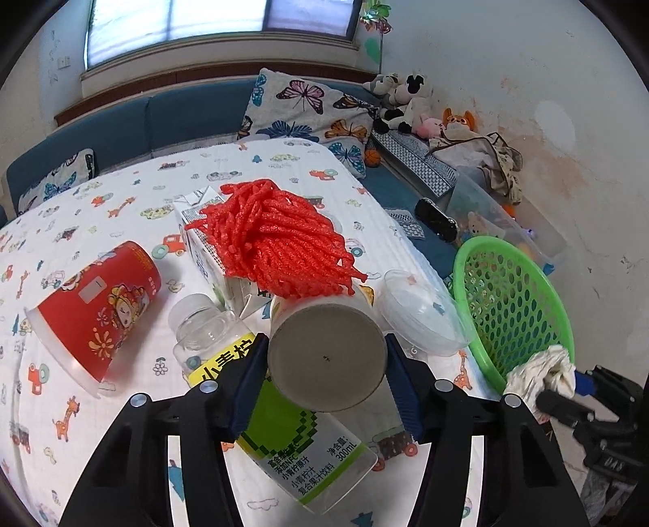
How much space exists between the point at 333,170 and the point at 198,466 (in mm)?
403

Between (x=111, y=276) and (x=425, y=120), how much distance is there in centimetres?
124.5

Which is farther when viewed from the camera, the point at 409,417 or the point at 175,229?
the point at 175,229

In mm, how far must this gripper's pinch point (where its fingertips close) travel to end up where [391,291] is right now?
130

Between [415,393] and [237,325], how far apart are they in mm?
117

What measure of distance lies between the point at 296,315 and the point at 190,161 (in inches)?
15.58

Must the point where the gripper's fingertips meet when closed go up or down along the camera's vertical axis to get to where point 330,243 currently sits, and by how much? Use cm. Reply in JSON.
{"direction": "up", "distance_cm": 5.2}

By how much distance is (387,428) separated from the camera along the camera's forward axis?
0.519 feet

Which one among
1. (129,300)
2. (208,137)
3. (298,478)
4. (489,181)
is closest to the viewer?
(298,478)

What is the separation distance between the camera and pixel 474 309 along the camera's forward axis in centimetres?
42.3

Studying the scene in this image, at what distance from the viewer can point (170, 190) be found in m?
0.29

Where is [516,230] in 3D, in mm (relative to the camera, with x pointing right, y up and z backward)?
(522, 124, -519)

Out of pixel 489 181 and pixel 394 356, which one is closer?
pixel 394 356

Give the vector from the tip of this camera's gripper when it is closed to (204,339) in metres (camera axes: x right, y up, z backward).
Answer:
(-0.075, -0.005, -0.010)

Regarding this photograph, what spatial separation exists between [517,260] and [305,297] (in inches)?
15.71

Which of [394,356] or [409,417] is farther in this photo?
[394,356]

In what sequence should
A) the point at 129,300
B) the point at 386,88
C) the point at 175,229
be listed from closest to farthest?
the point at 129,300, the point at 175,229, the point at 386,88

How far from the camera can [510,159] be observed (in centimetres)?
65.3

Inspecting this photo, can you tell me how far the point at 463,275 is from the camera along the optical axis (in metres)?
0.26

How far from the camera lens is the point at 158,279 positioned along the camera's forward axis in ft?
0.58

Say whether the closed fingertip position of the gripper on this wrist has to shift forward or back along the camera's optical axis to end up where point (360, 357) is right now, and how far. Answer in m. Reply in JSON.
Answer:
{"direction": "back", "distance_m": 0.031}

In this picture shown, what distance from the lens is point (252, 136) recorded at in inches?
35.13

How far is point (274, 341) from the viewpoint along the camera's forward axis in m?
0.10

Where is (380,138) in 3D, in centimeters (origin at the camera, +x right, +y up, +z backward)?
(27.7, 67.5, -107.4)

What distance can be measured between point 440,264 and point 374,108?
85.9cm

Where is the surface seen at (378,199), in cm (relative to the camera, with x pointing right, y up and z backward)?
(21.1, 29.5, -91.6)

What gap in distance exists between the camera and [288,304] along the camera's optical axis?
110 mm
